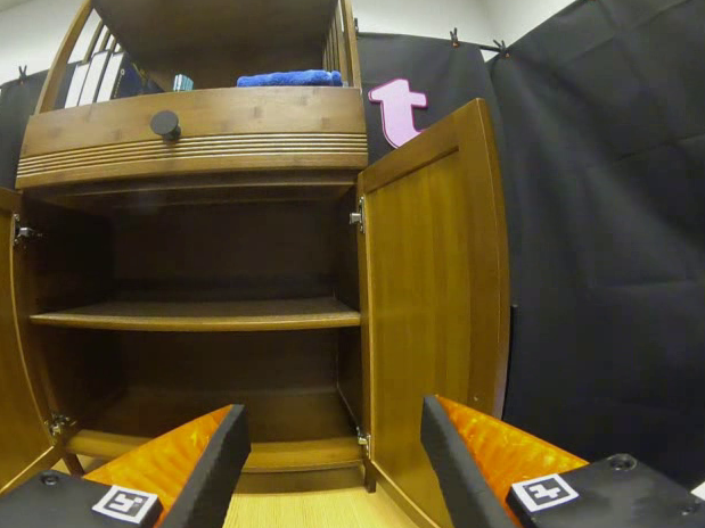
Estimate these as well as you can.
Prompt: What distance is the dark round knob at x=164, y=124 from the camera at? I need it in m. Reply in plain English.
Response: Measured from the camera, the dark round knob at x=164, y=124 is 0.407 meters away.

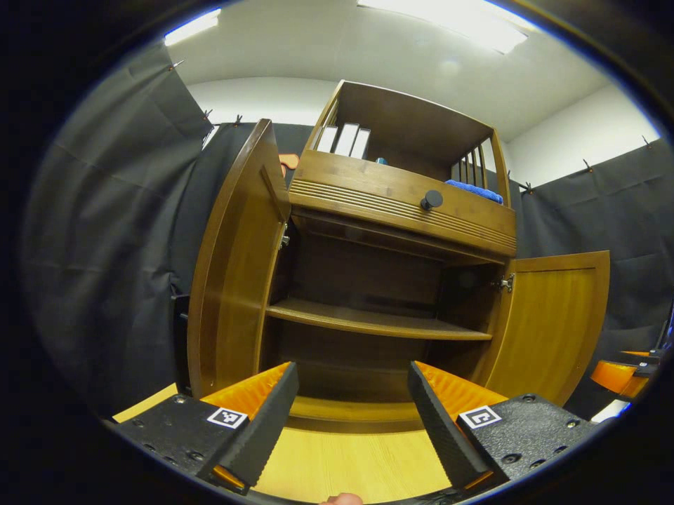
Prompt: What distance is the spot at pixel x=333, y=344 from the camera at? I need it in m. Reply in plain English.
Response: Measured from the camera, the spot at pixel x=333, y=344 is 0.758 meters away.

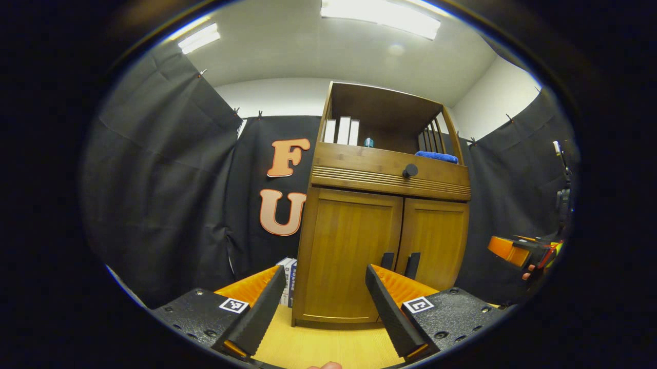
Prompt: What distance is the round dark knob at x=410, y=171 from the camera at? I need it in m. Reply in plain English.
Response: Measured from the camera, the round dark knob at x=410, y=171 is 0.409 meters away.

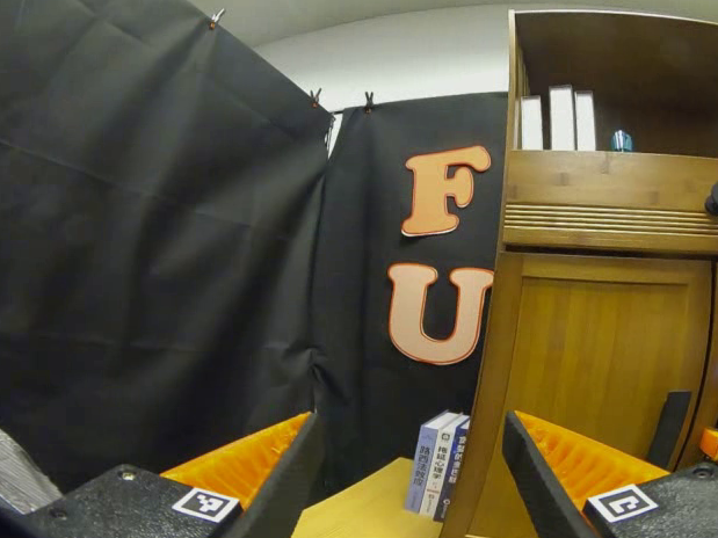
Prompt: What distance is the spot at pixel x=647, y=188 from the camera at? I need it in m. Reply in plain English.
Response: Measured from the camera, the spot at pixel x=647, y=188 is 0.338 meters away.

